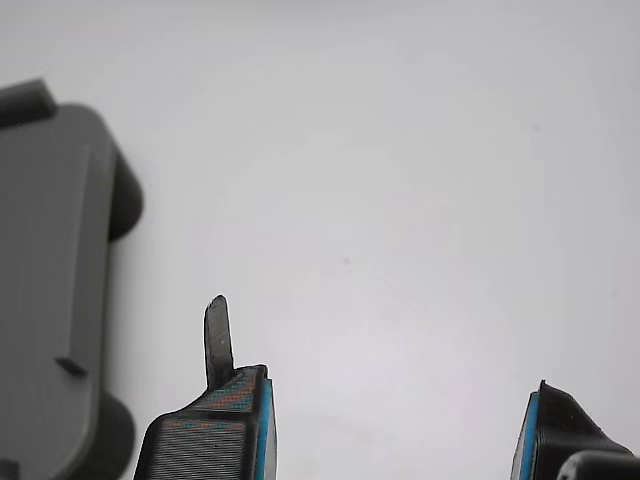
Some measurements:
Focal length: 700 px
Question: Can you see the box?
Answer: yep

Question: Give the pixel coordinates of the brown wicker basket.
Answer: not in this picture

